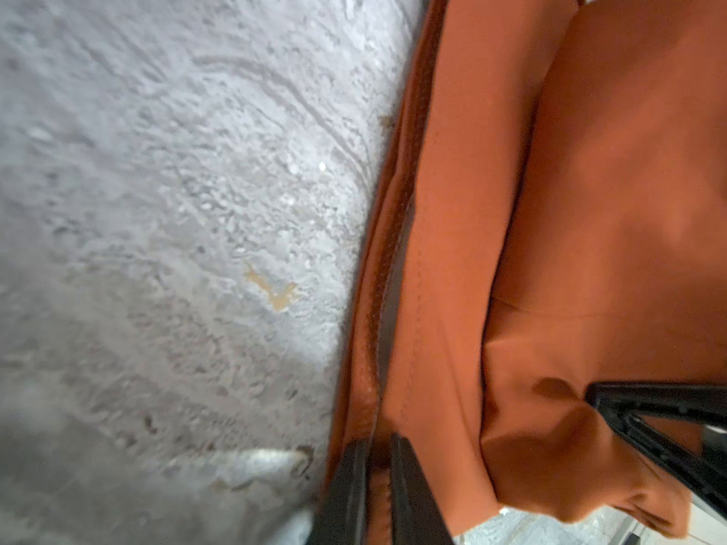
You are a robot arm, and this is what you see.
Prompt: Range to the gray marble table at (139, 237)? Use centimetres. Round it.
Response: About 6 centimetres

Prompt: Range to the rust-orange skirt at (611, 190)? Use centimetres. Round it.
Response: About 10 centimetres

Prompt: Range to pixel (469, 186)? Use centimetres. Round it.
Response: About 11 centimetres

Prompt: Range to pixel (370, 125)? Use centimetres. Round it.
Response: About 9 centimetres

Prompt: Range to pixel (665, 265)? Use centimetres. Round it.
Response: About 11 centimetres

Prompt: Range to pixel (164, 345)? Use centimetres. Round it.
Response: About 7 centimetres

